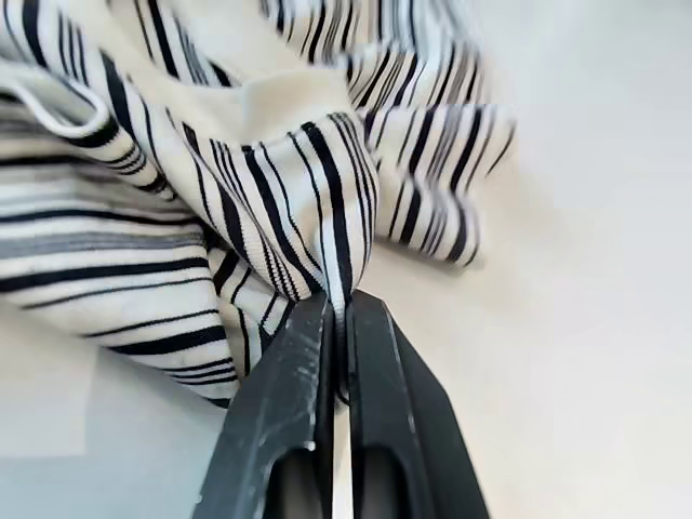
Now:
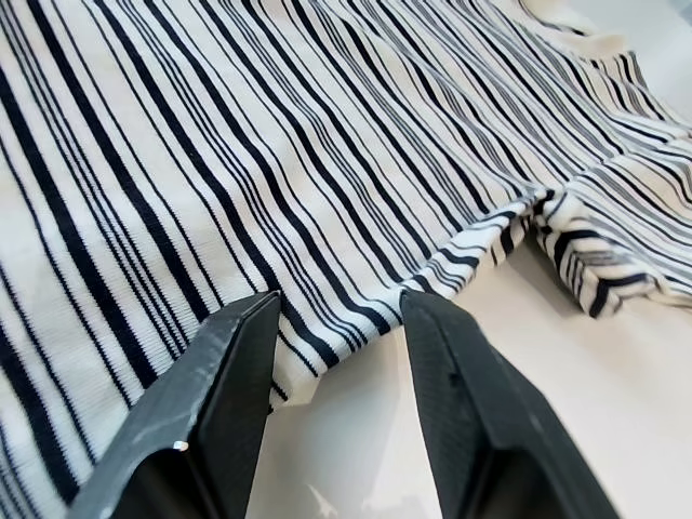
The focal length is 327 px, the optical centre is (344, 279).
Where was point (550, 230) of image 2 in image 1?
moved
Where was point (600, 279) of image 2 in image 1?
moved
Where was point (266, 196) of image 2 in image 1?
moved
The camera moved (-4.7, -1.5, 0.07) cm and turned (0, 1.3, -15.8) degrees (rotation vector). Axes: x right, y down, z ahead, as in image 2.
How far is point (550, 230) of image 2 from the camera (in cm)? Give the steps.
In image 1: it moved, so can't triangulate
Depth by eye ≈ 14.6 cm
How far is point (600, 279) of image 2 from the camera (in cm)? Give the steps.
In image 1: it moved, so can't triangulate
Depth by eye ≈ 13.7 cm
